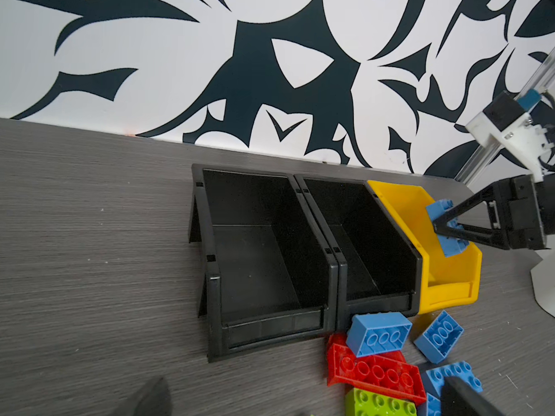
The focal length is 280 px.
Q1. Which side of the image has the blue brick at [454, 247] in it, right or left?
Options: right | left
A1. right

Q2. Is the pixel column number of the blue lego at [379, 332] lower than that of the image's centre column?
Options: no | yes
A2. no

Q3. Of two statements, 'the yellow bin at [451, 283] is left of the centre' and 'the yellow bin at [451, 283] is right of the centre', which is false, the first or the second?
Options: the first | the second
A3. the first

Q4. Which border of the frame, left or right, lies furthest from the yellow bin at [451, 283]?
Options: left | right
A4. left

